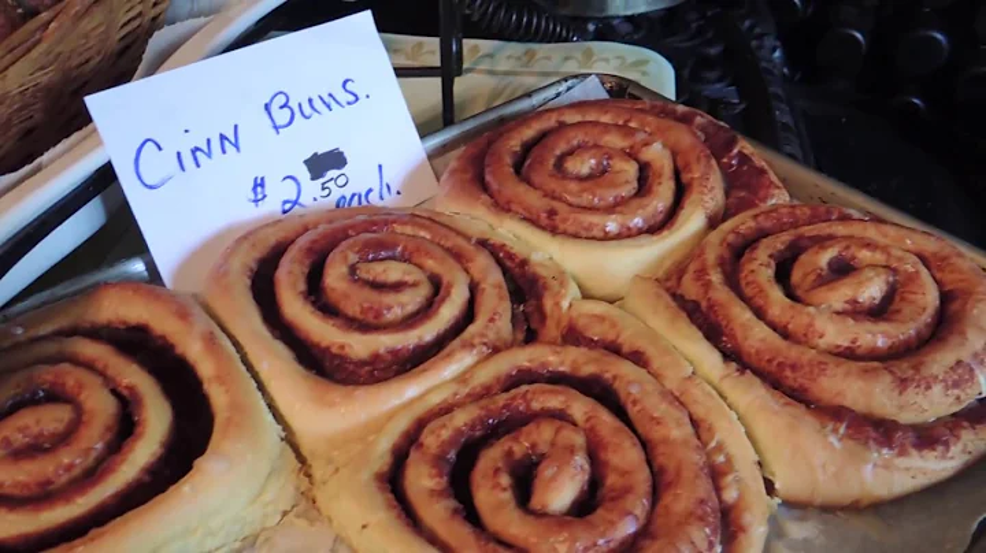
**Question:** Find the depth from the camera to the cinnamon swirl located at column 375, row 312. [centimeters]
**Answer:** Maybe 47.6 cm.

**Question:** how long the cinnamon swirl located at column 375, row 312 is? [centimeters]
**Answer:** I'd say 11.7 cm.

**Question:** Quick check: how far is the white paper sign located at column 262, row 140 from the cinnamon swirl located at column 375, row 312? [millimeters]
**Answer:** Just about 93 mm.

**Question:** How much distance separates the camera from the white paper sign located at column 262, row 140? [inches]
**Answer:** 20.7 in from the camera.

